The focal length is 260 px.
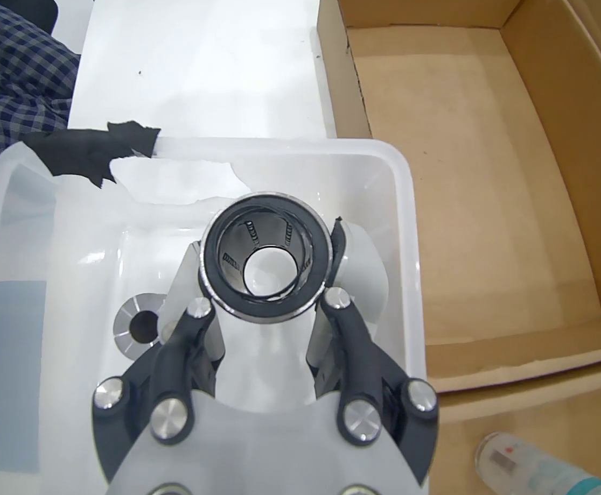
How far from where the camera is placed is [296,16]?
0.253m

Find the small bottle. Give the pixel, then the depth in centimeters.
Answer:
(539, 480), 13.3 centimeters

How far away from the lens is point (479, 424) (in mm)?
183

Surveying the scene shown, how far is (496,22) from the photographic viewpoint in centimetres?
25.4

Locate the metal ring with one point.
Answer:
(267, 309)

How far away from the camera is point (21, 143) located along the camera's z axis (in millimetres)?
102

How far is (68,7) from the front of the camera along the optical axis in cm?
89.7

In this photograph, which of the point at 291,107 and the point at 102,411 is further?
the point at 291,107

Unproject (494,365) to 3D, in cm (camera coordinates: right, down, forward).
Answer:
(10.1, 6.2, 13.6)

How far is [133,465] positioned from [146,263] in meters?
0.171

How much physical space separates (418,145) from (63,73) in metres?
0.493

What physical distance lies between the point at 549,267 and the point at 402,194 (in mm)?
190

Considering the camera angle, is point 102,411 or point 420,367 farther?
point 420,367

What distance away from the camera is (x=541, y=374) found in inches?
5.13

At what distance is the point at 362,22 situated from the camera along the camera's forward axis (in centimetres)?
24.2

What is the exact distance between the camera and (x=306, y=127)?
0.742 ft

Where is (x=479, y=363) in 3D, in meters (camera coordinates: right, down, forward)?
(0.098, 0.064, 0.144)

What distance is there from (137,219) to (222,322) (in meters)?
0.108

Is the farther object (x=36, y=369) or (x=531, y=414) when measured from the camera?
(x=531, y=414)
